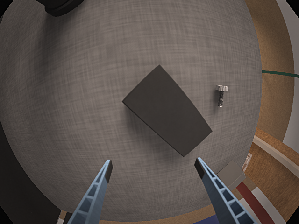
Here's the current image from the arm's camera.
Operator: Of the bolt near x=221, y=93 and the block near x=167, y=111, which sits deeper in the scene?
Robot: the bolt
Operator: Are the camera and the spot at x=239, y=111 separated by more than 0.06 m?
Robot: yep
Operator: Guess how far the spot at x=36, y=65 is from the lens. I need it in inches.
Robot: 4.0 in
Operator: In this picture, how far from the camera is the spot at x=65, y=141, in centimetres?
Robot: 14.4 cm
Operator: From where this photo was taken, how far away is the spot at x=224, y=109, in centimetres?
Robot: 15.2 cm
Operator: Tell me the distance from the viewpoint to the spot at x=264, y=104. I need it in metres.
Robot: 0.991 m
